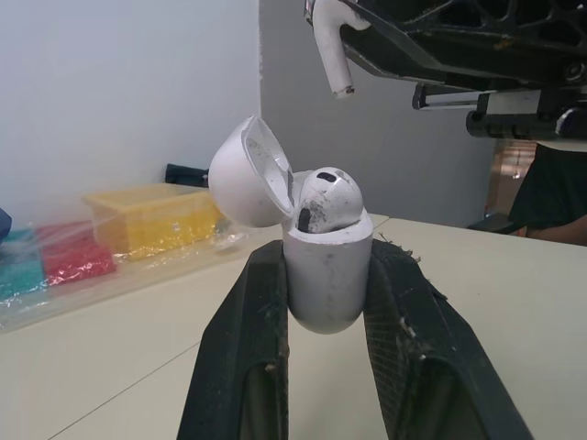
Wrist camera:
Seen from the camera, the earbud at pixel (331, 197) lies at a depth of 7cm.
